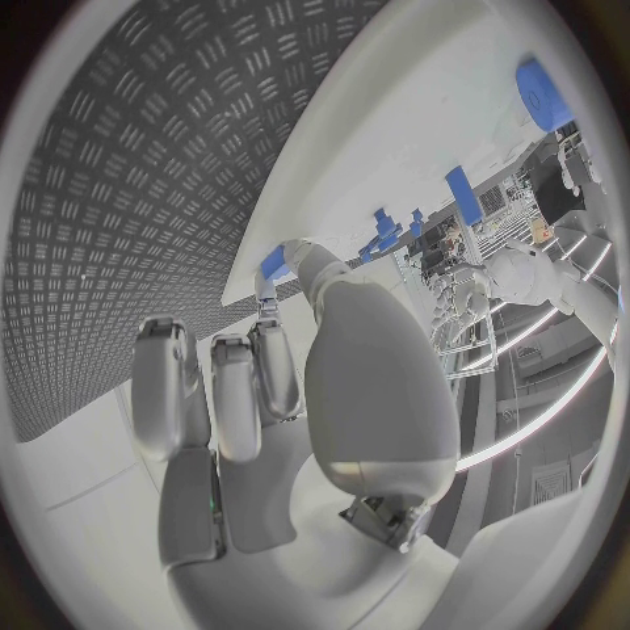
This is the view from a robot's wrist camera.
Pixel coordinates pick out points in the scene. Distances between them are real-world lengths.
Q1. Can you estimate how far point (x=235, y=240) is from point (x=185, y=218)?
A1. I'd say 38 mm.

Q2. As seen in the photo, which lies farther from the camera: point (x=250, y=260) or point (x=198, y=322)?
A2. Point (x=198, y=322) is more distant.

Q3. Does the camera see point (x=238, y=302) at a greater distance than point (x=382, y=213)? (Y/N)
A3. Y.

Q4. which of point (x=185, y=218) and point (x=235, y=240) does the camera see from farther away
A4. Looks like point (x=235, y=240).

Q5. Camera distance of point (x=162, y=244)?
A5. I'd say 63 mm.

